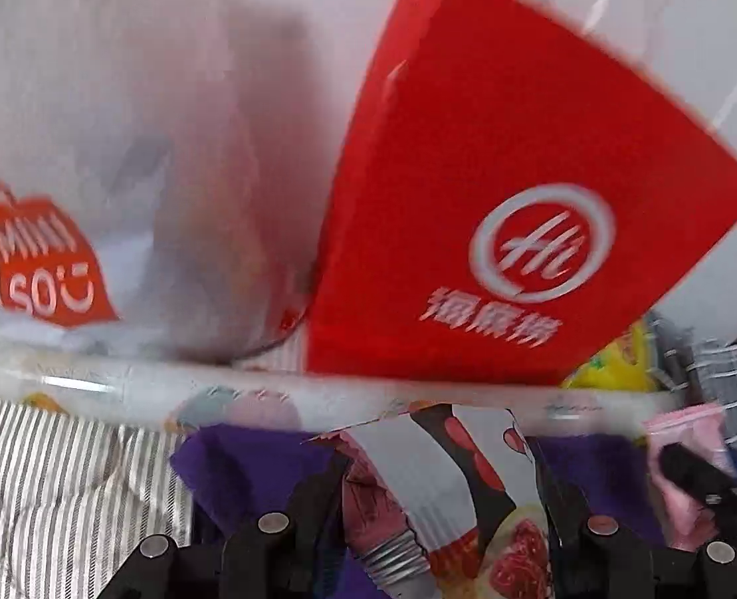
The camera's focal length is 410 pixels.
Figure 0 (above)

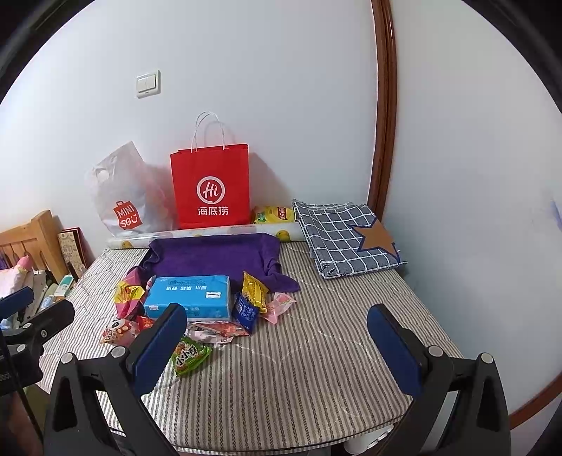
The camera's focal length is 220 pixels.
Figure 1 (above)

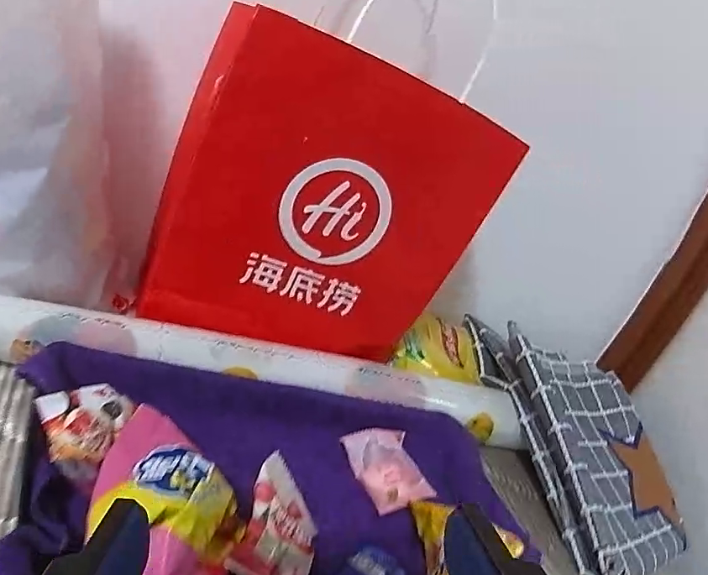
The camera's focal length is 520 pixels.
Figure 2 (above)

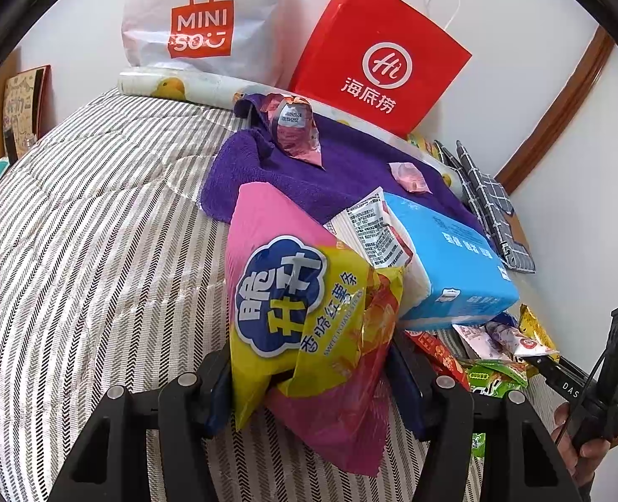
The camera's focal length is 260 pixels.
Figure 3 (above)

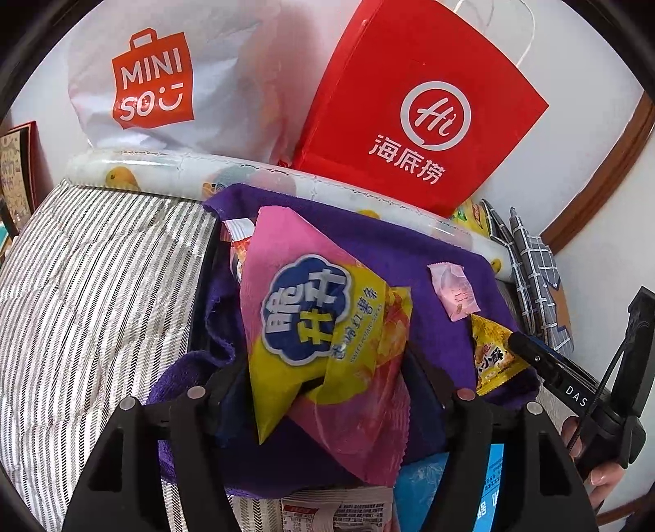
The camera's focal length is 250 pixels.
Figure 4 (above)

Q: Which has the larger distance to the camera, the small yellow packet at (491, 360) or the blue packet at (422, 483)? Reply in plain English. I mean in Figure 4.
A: In terms of distance to the camera, between the small yellow packet at (491, 360) and the blue packet at (422, 483) the larger belongs to the small yellow packet.
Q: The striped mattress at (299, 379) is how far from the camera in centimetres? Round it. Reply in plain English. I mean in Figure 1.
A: The striped mattress at (299, 379) has a depth from the camera of 28 cm.
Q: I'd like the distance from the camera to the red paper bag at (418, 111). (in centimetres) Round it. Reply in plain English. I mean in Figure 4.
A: The estimated depth of the red paper bag at (418, 111) from the camera is 21 cm.
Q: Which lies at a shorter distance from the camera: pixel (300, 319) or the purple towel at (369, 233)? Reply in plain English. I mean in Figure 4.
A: The nearer to the camera, of pixel (300, 319) and the purple towel at (369, 233), is pixel (300, 319).
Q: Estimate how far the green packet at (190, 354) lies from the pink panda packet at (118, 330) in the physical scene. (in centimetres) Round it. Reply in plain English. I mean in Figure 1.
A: Straight-line distance, the pink panda packet at (118, 330) to the green packet at (190, 354): 13 cm.
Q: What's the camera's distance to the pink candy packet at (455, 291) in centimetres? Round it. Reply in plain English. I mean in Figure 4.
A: Relative to the camera, the pink candy packet at (455, 291) sits at a depth of 26 cm.
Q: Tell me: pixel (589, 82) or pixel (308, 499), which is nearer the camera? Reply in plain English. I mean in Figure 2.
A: For pixel (589, 82) versus pixel (308, 499), closer to the camera is pixel (308, 499).
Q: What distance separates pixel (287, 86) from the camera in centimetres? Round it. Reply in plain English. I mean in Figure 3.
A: Pixel (287, 86) is at a depth of 42 cm.
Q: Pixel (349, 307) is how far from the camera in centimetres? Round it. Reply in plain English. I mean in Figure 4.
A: The distance from the camera to pixel (349, 307) is 8 cm.
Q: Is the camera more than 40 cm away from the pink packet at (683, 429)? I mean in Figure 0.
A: no
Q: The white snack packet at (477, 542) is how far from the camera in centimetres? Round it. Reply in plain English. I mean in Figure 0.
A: From the lens, the white snack packet at (477, 542) is about 7 cm away.
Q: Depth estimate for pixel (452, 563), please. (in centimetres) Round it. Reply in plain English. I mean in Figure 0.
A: Pixel (452, 563) is at a depth of 6 cm.
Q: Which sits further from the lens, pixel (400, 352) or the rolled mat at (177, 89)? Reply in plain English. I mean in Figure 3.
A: From the camera's viewpoint, the farther of the rolled mat at (177, 89) and pixel (400, 352) is the rolled mat at (177, 89).
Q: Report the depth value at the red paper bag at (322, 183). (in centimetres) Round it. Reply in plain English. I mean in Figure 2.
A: The distance from the camera to the red paper bag at (322, 183) is 37 cm.
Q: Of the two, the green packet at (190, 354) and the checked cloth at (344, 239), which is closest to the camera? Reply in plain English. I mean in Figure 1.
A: Of the green packet at (190, 354) and the checked cloth at (344, 239), the shallower in depth is the green packet.
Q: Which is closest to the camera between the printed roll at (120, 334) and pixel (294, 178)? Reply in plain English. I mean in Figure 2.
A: For the printed roll at (120, 334) versus pixel (294, 178), closer to the camera is the printed roll at (120, 334).
